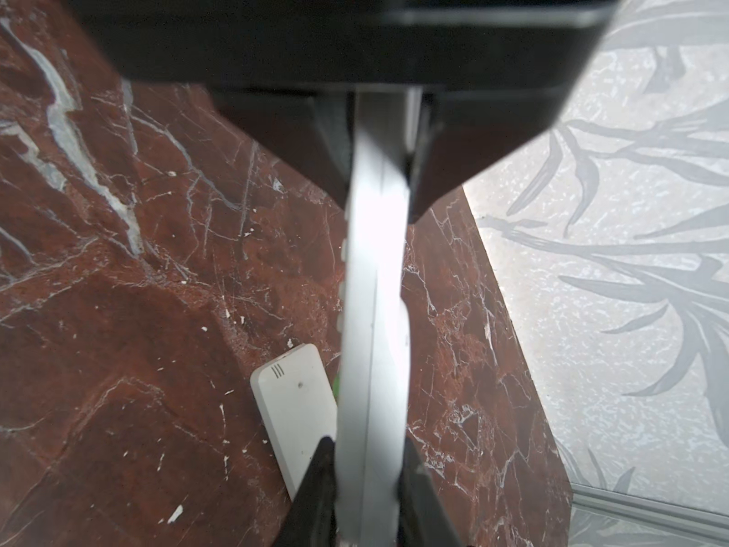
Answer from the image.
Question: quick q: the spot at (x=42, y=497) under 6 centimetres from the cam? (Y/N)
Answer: N

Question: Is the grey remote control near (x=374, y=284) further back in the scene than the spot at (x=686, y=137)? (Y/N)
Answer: N

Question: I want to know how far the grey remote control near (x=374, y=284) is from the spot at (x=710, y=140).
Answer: ~56 centimetres

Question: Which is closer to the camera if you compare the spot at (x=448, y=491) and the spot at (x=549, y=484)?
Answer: The spot at (x=448, y=491)

